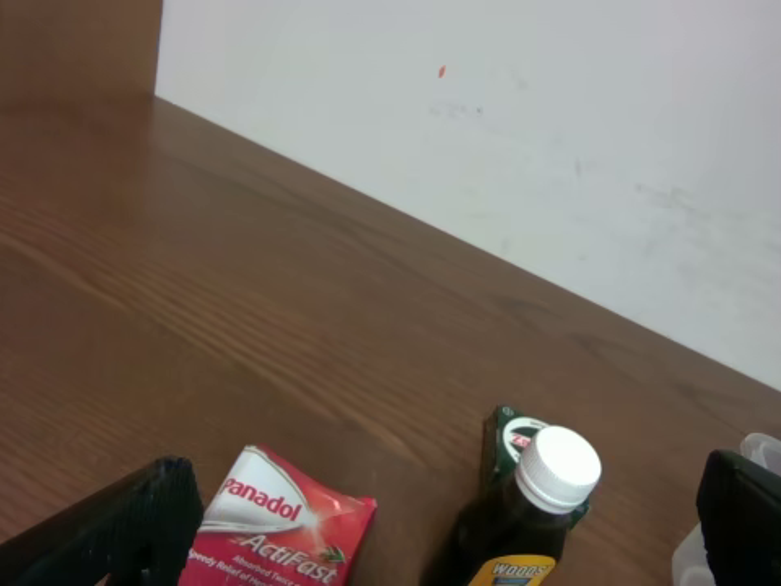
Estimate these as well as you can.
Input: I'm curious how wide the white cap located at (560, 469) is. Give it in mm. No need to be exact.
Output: Approx. 29 millimeters.
